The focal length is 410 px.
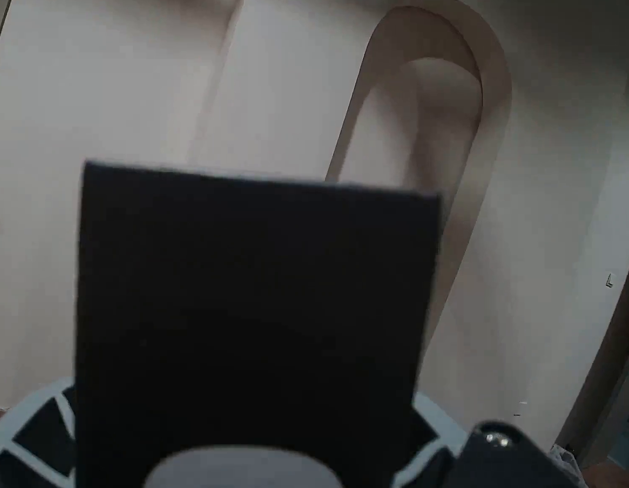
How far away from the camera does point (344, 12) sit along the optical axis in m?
1.485

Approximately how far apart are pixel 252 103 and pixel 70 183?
0.744m

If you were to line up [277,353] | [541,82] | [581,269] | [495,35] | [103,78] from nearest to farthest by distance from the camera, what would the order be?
1. [277,353]
2. [103,78]
3. [495,35]
4. [541,82]
5. [581,269]

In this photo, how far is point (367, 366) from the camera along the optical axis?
64 millimetres

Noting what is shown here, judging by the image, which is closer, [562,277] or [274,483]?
[274,483]

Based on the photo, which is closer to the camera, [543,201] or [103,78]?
[103,78]

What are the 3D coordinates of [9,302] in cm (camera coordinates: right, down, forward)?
(-117.1, 23.3, 137.4)

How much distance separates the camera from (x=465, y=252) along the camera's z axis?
195.7cm

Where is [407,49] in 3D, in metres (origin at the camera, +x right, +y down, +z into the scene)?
(0.428, -0.861, 1.840)

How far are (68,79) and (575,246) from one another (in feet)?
8.417

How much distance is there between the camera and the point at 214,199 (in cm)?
5.7

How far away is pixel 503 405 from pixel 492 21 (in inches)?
77.22

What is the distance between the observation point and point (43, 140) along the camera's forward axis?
1.313 metres

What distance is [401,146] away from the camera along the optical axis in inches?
76.09

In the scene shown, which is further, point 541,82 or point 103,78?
point 541,82

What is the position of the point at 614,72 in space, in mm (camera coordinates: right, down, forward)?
(1687, -930, 2182)

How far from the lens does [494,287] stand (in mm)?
2084

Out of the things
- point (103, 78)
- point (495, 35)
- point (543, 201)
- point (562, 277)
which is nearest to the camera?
point (103, 78)

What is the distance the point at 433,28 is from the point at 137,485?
2.158 meters

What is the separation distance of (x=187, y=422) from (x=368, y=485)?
0.103ft

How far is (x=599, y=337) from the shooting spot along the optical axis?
9.787ft

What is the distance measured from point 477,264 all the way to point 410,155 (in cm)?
59.6

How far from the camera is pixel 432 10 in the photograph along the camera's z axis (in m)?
1.788
